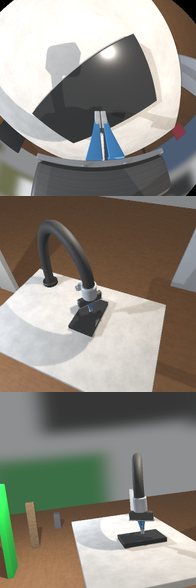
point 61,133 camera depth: 15.6 centimetres
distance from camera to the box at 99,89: 11.3 centimetres
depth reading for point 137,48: 8.7 centimetres
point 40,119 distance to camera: 13.2 centimetres
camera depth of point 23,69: 10.0 centimetres
